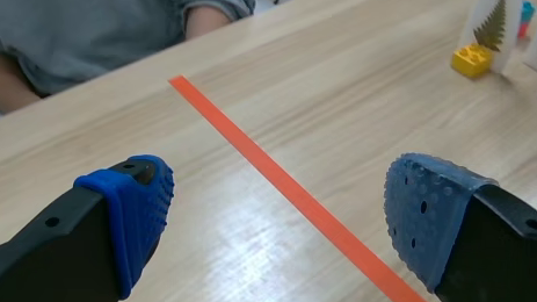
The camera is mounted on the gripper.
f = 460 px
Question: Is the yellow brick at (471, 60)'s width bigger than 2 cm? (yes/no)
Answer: Yes.

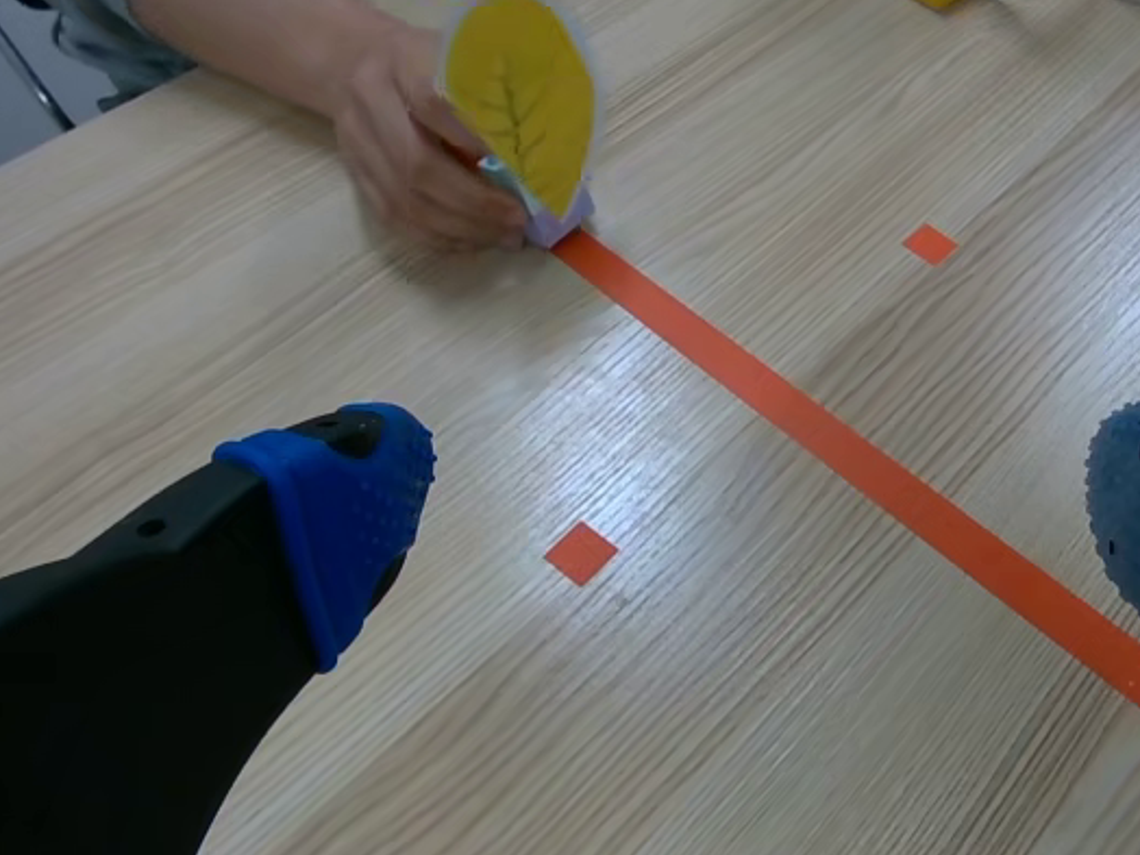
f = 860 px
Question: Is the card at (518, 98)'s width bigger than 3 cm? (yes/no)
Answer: Yes.

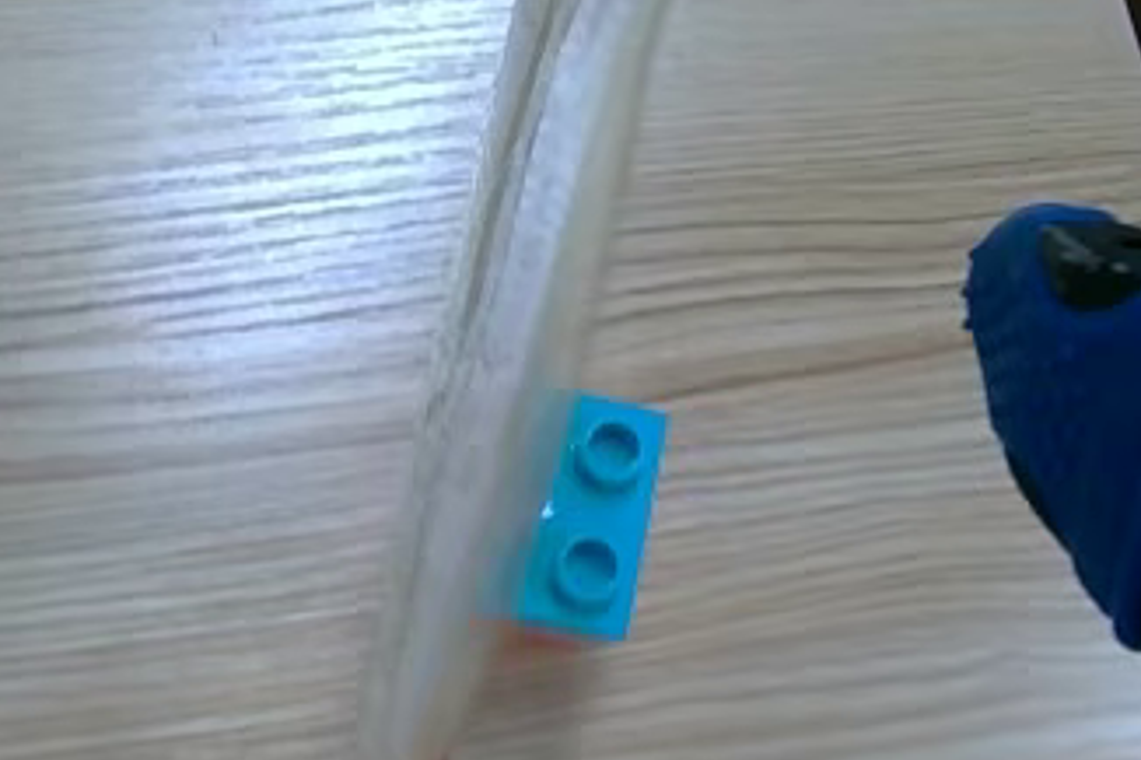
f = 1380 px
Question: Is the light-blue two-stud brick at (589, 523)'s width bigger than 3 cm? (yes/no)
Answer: No.

